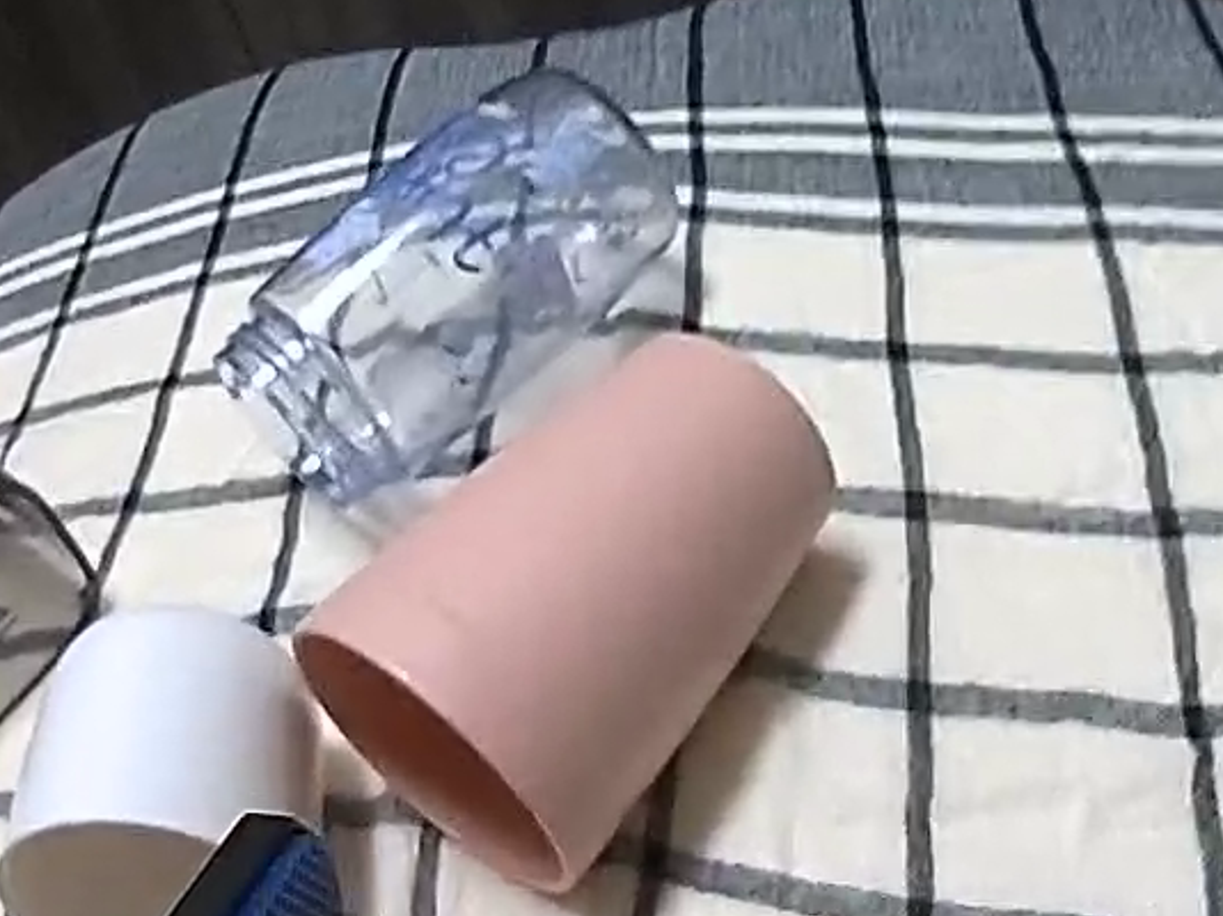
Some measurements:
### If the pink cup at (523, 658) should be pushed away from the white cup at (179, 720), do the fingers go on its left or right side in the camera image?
Left.

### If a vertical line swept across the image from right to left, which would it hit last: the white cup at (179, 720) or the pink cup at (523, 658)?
The white cup.

